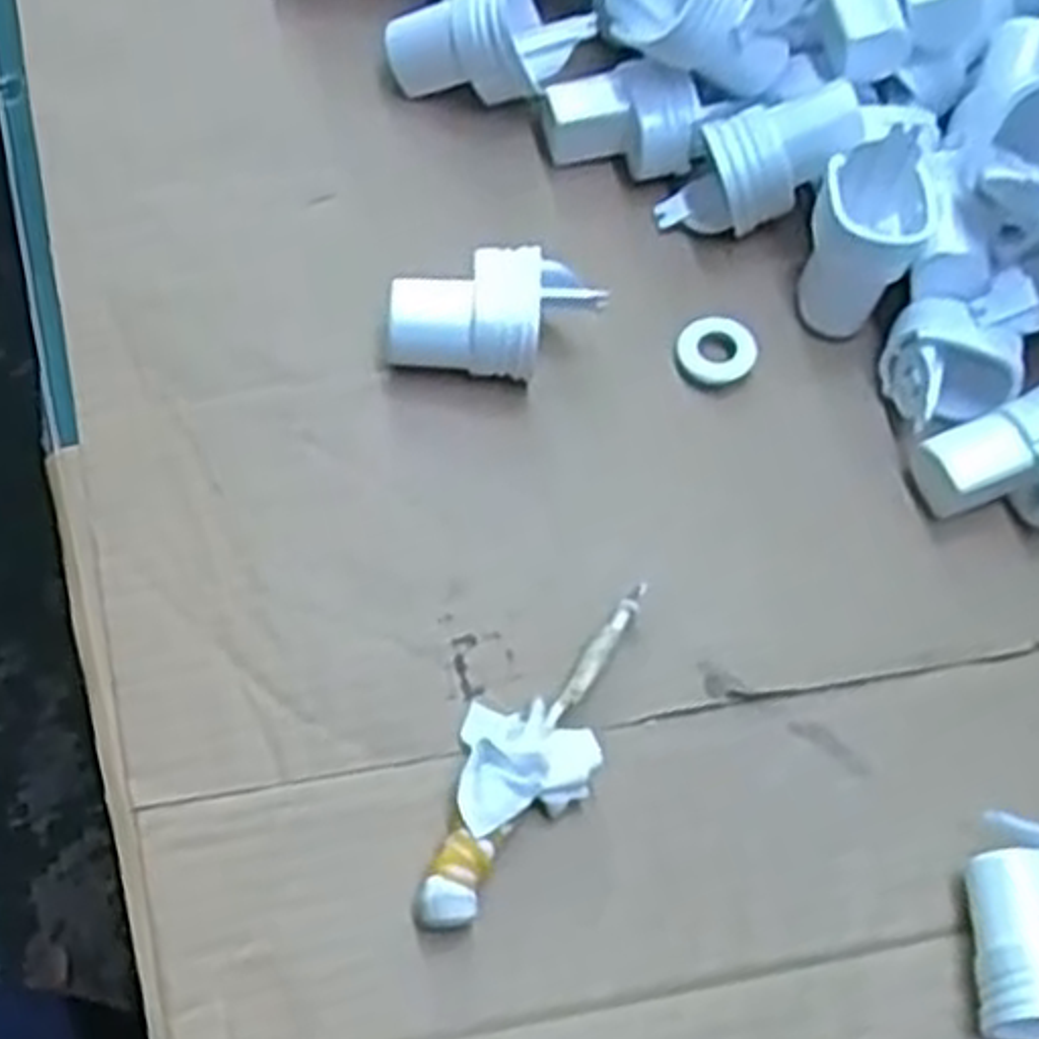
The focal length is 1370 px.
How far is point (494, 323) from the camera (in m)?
0.387
